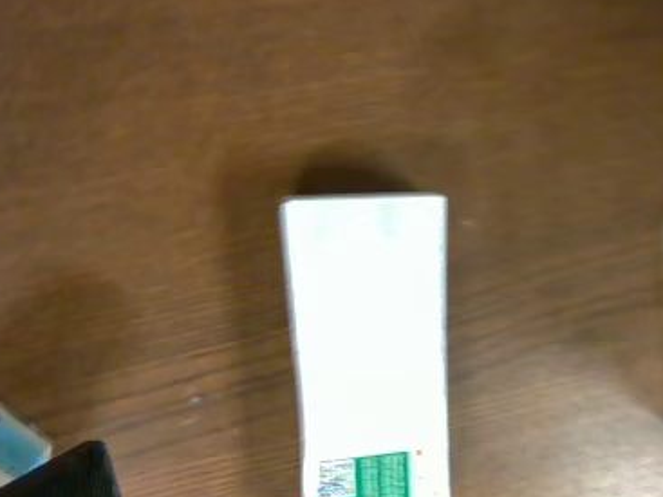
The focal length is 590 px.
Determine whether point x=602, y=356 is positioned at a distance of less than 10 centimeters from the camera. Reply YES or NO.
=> NO
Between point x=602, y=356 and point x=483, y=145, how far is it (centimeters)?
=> About 9.9 centimeters, straight-line.
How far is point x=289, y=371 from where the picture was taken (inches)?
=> The camera is 8.5 inches from point x=289, y=371.
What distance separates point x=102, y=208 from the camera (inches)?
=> Close to 8.1 inches.
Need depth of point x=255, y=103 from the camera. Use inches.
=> It's 8.2 inches away.
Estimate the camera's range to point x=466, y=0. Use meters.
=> Somewhere near 0.211 meters.
